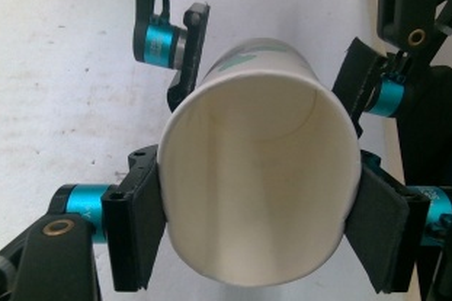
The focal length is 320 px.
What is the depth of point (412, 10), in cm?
9.8
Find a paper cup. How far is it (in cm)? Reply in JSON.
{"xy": [259, 147], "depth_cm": 13.6}
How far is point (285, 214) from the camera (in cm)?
10.8
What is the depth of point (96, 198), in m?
0.082
